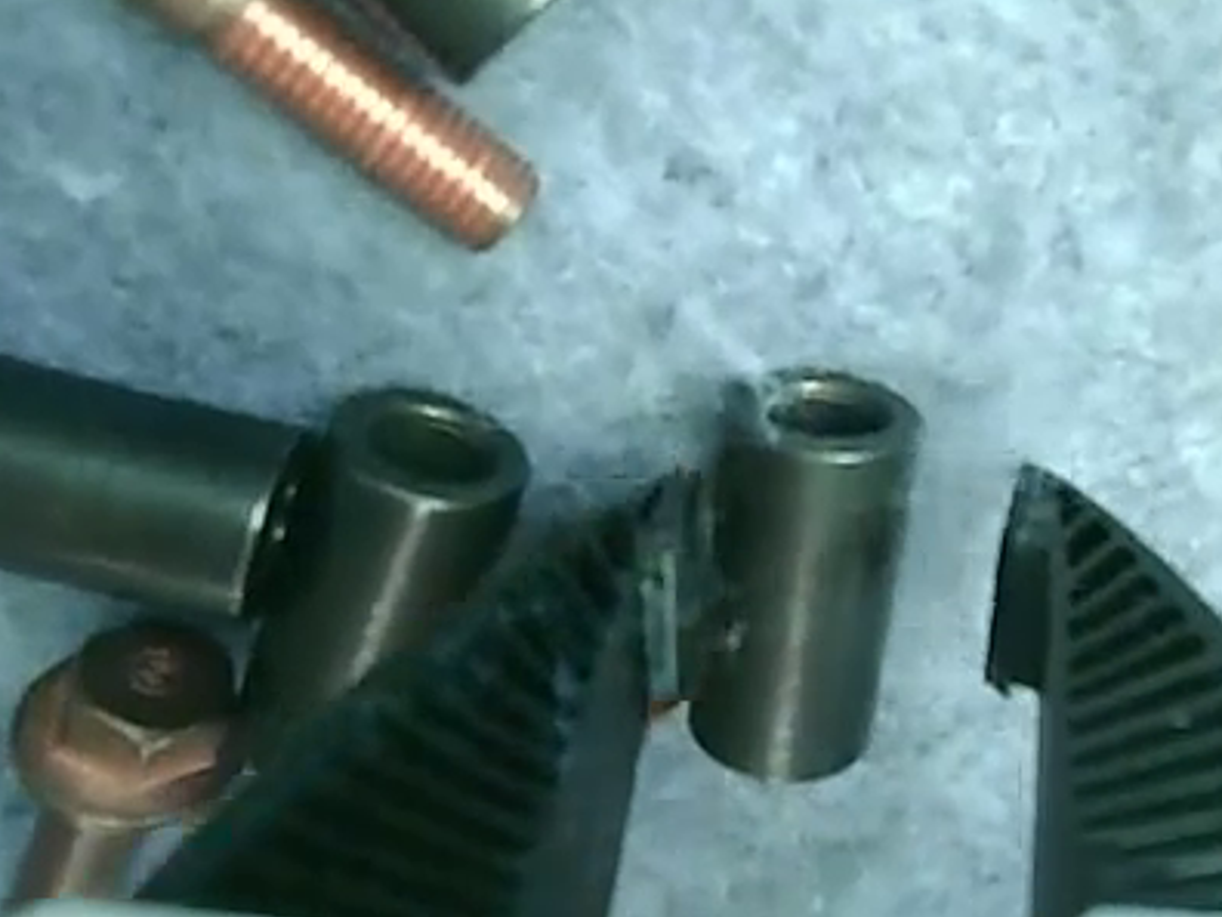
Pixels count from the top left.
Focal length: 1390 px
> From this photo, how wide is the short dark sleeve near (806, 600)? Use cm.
Something like 1.5 centimetres.
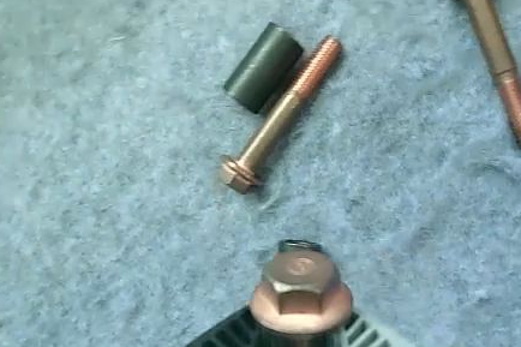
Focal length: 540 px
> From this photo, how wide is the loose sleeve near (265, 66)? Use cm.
Something like 1.8 centimetres.
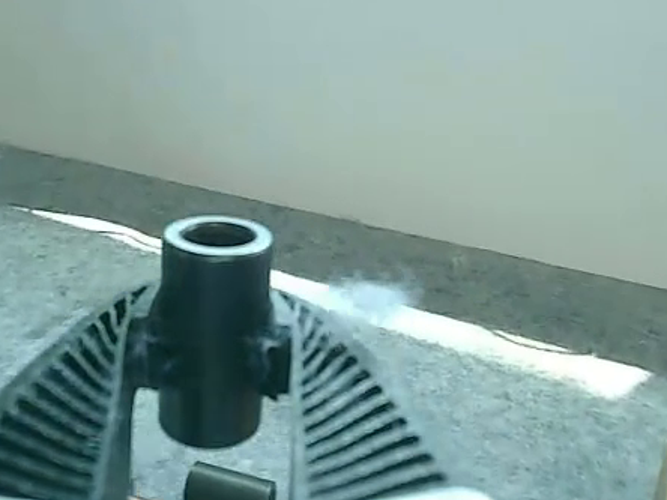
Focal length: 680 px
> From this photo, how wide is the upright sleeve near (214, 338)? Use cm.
Something like 2.3 centimetres.
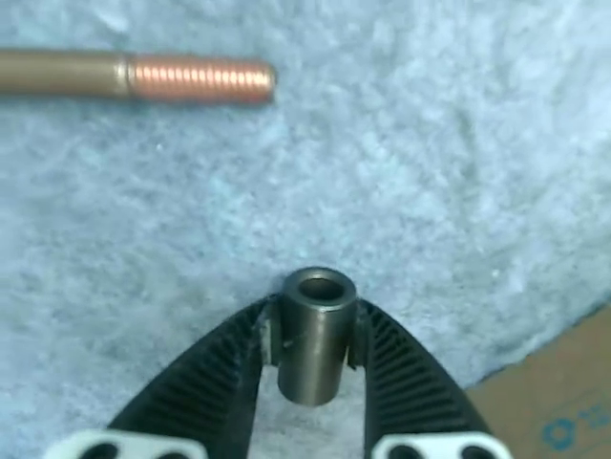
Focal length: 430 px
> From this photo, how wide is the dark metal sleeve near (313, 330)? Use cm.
Something like 1.7 centimetres.
